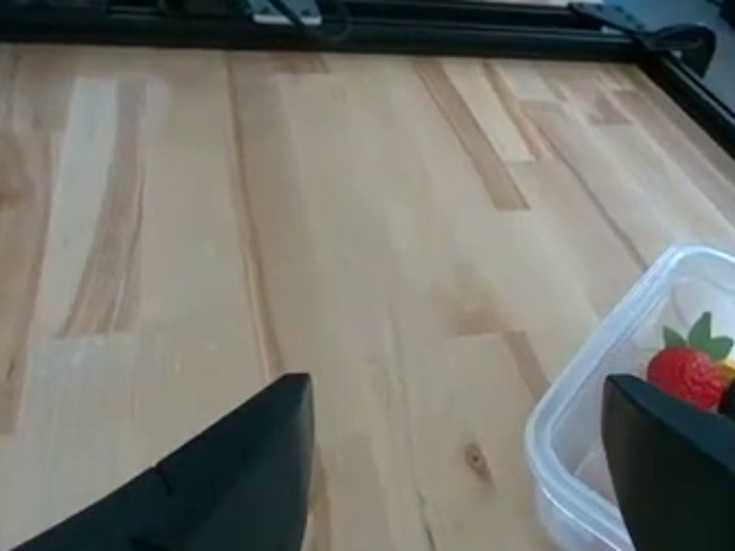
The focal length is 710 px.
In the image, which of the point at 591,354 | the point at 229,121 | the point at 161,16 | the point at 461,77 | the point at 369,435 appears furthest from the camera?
the point at 461,77

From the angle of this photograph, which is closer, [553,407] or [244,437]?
[244,437]

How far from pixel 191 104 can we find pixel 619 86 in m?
0.338

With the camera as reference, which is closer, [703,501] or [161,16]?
[703,501]

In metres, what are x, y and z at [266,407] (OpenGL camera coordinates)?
(-0.013, -0.017, -0.092)

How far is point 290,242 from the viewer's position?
37.3 cm

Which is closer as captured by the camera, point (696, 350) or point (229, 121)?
point (696, 350)

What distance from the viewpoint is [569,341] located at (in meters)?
0.341

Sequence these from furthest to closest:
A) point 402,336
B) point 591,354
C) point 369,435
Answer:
point 402,336 → point 369,435 → point 591,354

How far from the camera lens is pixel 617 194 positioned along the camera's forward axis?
448mm

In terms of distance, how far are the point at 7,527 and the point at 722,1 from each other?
3916mm

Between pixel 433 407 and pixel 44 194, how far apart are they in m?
0.231

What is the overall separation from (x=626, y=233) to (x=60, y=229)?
1.014 feet

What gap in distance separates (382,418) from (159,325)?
107 mm

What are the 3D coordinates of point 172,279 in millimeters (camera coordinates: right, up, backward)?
(-91, -2, -341)

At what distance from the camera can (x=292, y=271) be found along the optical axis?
35.7 cm

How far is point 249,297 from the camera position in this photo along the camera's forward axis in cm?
33.9

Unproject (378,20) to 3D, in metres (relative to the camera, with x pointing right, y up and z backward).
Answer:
(0.009, 0.201, -0.566)

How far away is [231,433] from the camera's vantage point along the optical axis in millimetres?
84

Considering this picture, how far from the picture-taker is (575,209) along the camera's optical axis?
0.429m

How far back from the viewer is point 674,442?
0.082 metres

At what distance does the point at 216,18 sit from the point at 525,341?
33.7cm

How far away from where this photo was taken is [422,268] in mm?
370
